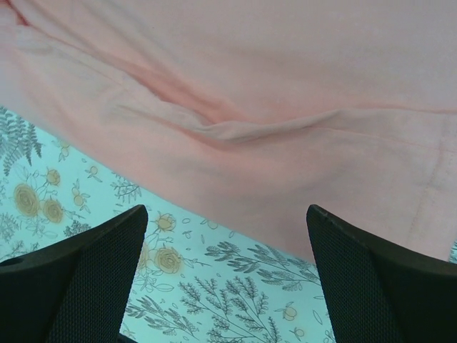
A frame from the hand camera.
Q: does the tool need to go right to center on the pink cloth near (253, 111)
Answer in JSON.
A: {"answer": true}
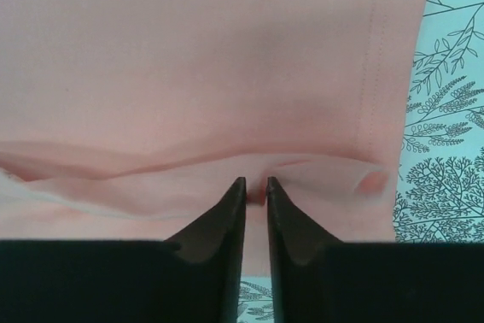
Q: does the tool need to go right to center on the pink cloth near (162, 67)
Answer in JSON.
A: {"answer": false}
